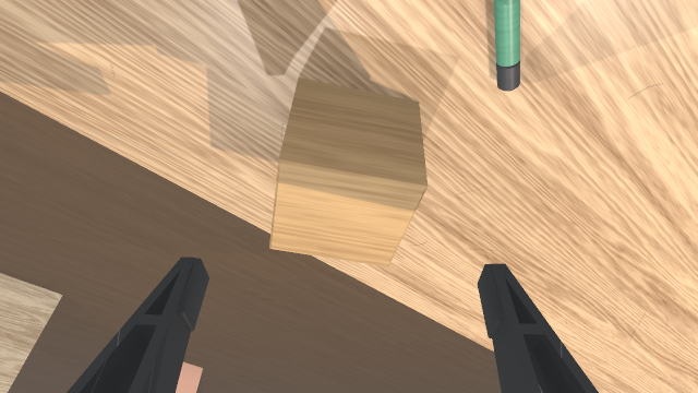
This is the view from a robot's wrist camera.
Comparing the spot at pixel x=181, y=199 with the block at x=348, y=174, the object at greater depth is the spot at pixel x=181, y=199.
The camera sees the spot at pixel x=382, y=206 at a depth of 143 mm.
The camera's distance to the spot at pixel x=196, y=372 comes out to 2112 mm.
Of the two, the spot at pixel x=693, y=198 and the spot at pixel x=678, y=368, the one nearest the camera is the spot at pixel x=693, y=198.
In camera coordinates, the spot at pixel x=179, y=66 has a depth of 161 mm.
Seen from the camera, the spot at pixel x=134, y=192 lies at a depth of 1189 mm.
